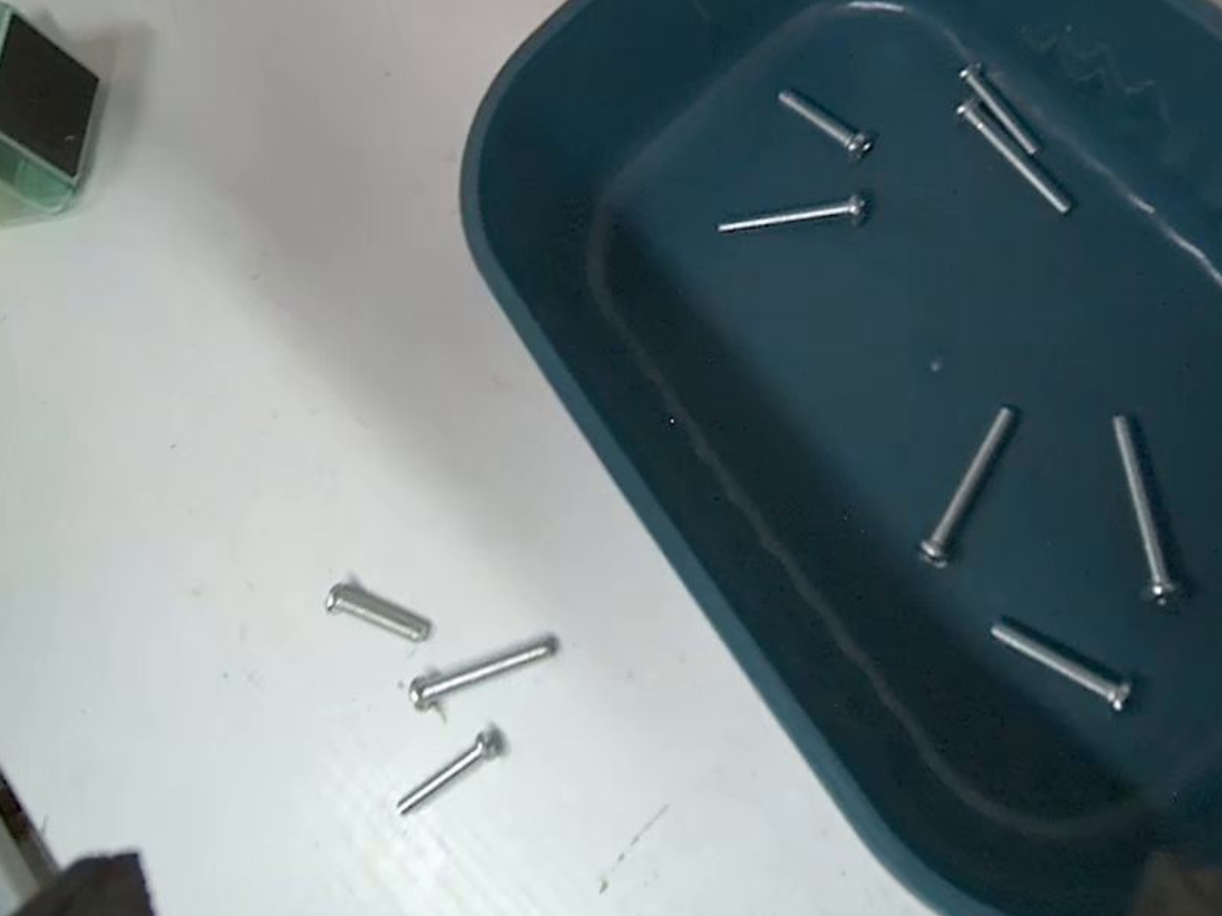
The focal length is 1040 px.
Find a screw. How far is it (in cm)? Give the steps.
Pixel: (936, 547)
Endpoints: (930, 563), (1004, 407)
Size in pixels = √((1004 − 930)² + (563 − 407)²) = 173 px
Actual size ≈ 4.4 cm
Depth = focal length × actual size / size in pixels = 1040 × 4.4 / 173 = 26.5 cm
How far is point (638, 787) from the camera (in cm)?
28.0
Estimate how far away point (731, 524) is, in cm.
28.6
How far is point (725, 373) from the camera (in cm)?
30.7
